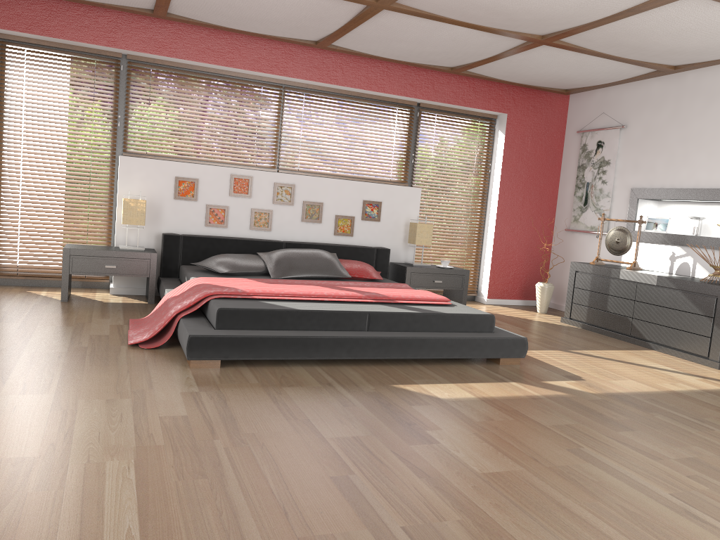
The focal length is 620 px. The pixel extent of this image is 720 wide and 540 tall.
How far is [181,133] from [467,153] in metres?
3.04

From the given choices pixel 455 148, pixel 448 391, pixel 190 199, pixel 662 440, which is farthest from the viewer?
pixel 455 148

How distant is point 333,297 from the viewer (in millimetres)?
4101

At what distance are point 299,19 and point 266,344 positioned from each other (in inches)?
106

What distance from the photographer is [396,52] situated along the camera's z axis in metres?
5.50

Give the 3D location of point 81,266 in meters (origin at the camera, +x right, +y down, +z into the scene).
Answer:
(-2.20, -0.02, 4.92)

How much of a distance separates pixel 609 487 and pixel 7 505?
1.99 m

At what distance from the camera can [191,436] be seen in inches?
95.0

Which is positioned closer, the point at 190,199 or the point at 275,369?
the point at 275,369

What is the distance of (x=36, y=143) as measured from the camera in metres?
5.35

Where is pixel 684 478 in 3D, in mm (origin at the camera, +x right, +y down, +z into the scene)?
(1266, 814, 2433)

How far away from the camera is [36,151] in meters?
5.39

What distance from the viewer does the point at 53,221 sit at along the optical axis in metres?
5.44

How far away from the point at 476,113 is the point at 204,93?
114 inches

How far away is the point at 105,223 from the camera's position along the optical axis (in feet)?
18.4

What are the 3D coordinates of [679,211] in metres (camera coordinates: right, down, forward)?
(3.03, -0.55, 5.91)

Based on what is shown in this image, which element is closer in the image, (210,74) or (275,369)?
(275,369)

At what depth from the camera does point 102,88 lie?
5.46 m

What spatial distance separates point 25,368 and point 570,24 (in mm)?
4079

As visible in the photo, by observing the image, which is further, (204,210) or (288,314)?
(204,210)

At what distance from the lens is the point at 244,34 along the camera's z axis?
5.47 meters

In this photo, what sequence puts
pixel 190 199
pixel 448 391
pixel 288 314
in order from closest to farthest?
1. pixel 448 391
2. pixel 288 314
3. pixel 190 199

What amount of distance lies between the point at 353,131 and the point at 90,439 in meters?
4.62
